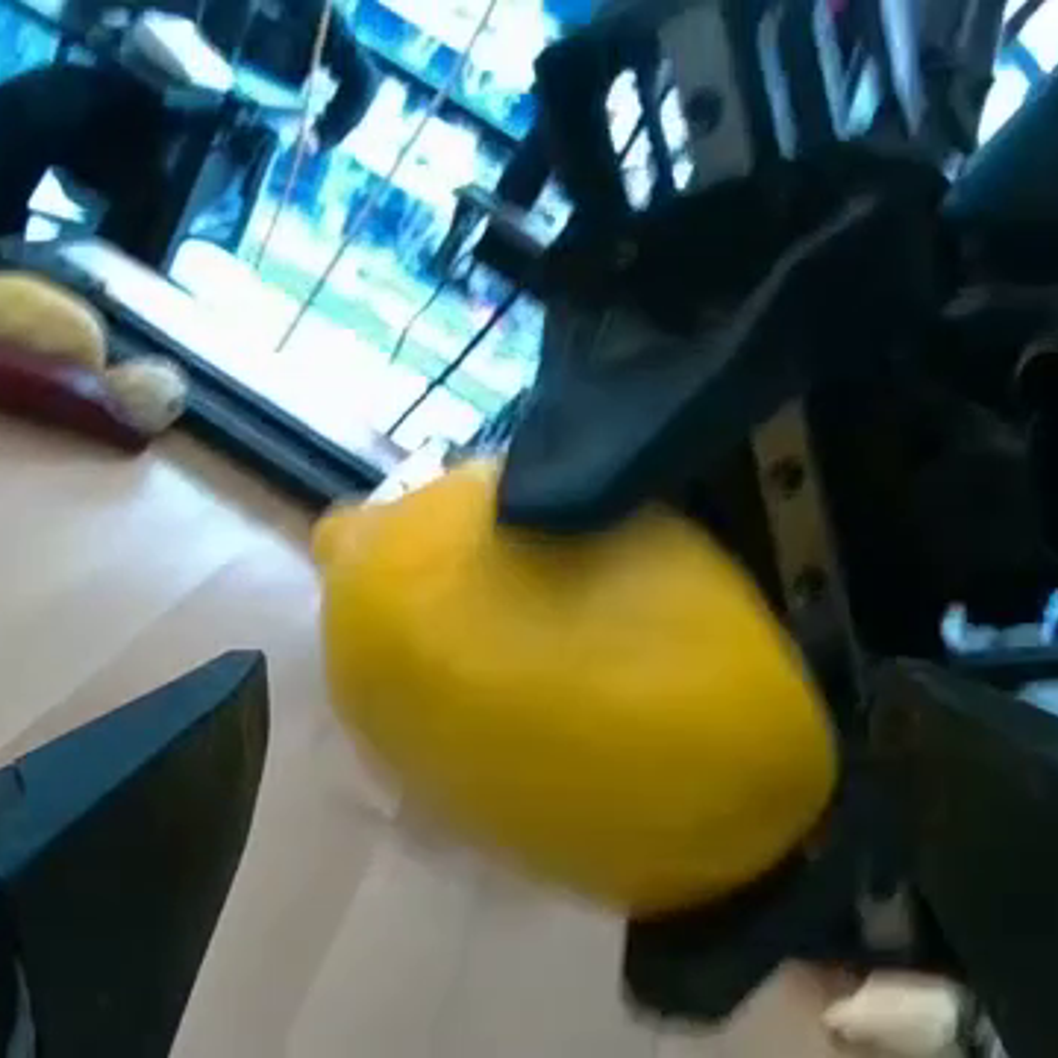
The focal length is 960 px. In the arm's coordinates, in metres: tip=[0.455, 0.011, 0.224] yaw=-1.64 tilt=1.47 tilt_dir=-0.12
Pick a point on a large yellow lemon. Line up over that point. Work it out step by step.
Large yellow lemon: at (577, 700)
Spot straight below the gripper: (546, 703)
Gap right in the image: about 0.000 m
Gap up in the image: about -0.006 m
Image right, in the arm's axes = (cos(yaw), sin(yaw)) = (cos(-1.64), sin(-1.64)) = (-0.069, -0.998)
Image up, in the arm's axes = (-sin(yaw), cos(yaw)) = (0.998, -0.069)
Move = gap right * image right + gap up * image up = 0.000 * (-0.069, -0.998) + (-0.006) * (0.998, -0.069) = (-0.006, 0.000) m
New position = tip + move = (0.455, 0.011) + (-0.006, 0.000) = (0.449, 0.011) m
Distance to move = sqrt((-0.006)^2 + 0.000^2) = 0.006 m
Lined up already (within 0.02 m)? 0.006 < 0.02, so yes
